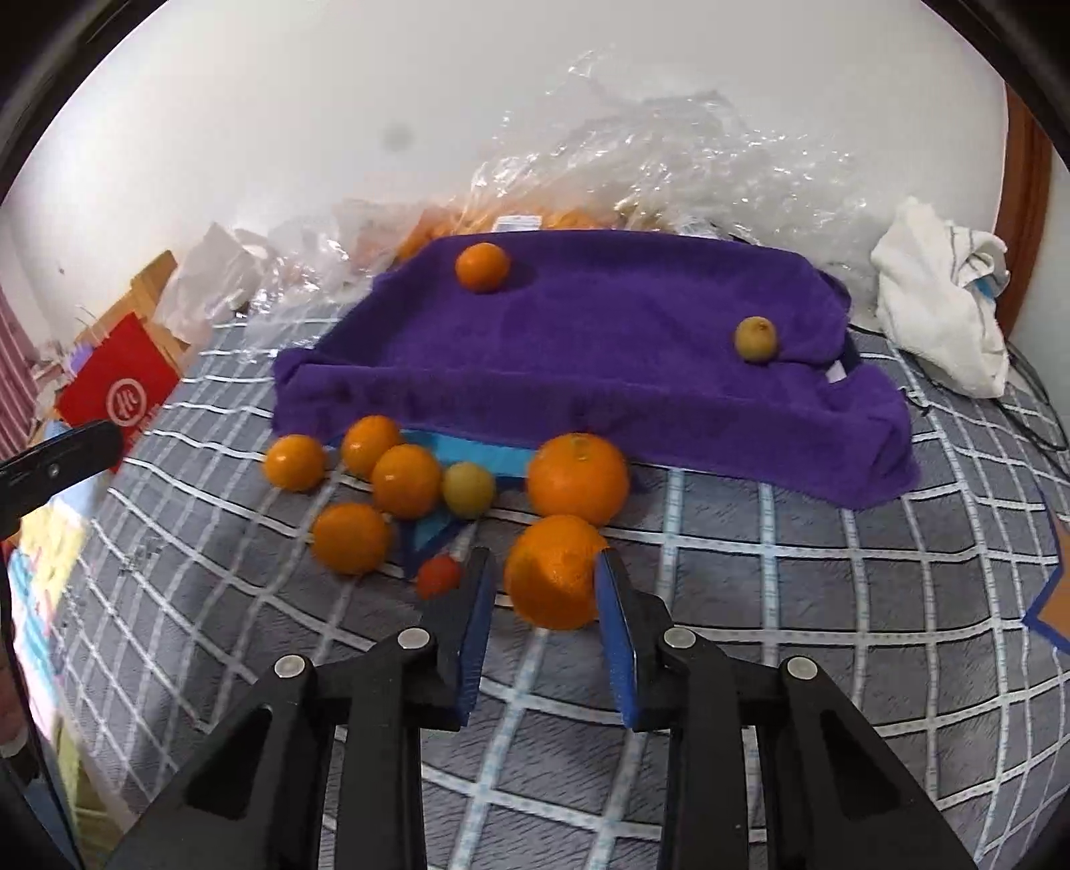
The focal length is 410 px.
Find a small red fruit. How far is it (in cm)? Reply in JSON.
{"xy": [439, 576], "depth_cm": 14.0}
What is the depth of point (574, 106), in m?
0.32
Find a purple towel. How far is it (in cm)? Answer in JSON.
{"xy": [602, 349], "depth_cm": 24.1}
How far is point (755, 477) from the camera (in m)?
0.17
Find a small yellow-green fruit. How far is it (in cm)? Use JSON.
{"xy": [756, 340], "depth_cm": 20.7}
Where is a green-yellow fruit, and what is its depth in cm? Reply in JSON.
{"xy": [469, 489], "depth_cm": 17.0}
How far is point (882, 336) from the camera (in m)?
0.23
